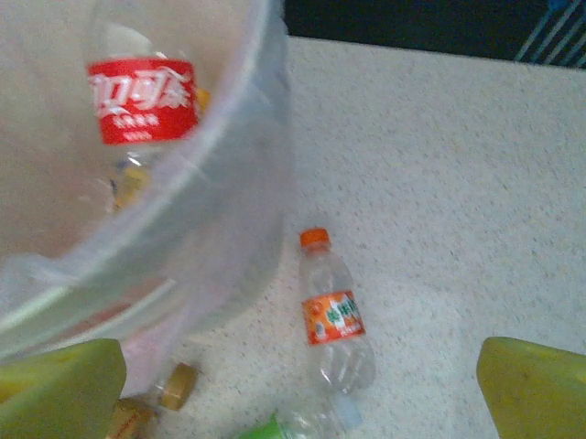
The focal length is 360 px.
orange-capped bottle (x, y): [334, 315]
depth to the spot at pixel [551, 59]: 45.3 centimeters
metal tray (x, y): Metal tray not found
